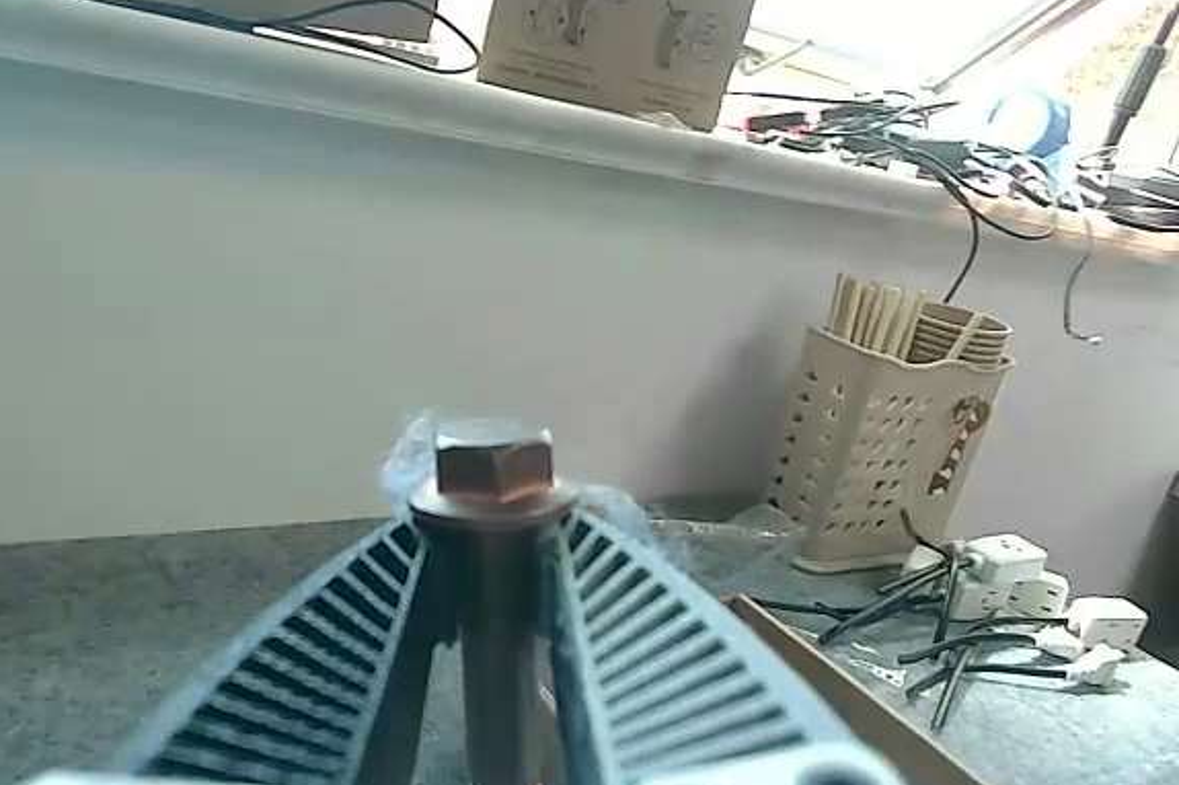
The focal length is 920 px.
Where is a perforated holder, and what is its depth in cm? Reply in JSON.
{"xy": [886, 424], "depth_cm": 62.8}
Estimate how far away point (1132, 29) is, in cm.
125.6
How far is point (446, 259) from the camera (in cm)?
54.6
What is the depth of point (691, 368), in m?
0.673
